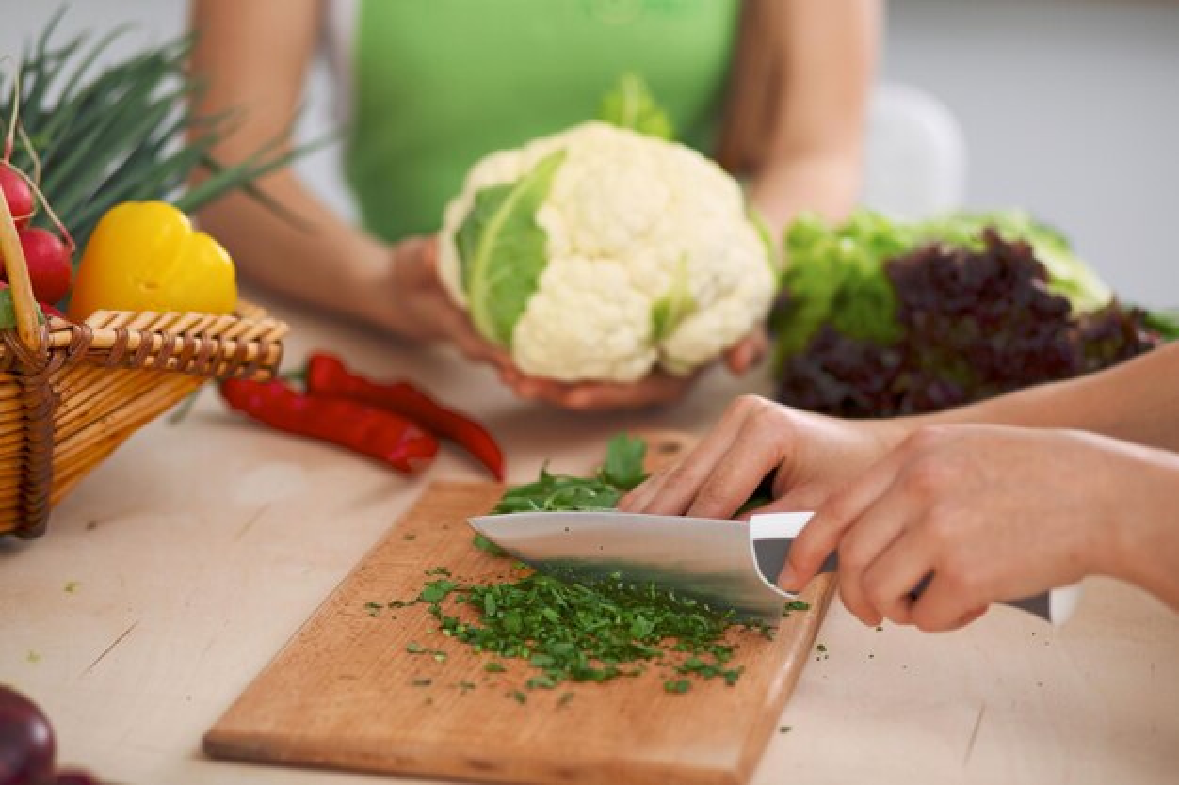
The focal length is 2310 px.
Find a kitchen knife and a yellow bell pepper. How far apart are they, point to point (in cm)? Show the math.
Kitchen knife: pixel (684, 556), depth ≈ 113.3 cm
Yellow bell pepper: pixel (151, 264), depth ≈ 123.5 cm
Gap across the image ≈ 31.8 cm
Depth gap = 123.5 - 113.3 = 10.2 cm
Total distance = √(gap across the image² + depth gap²) = √(31.8² + 10.2²) = 33.4 cm
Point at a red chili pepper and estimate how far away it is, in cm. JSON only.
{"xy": [334, 422], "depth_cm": 144.2}
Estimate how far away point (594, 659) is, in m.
1.118
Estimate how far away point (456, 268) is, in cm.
143.6
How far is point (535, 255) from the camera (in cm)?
139.2
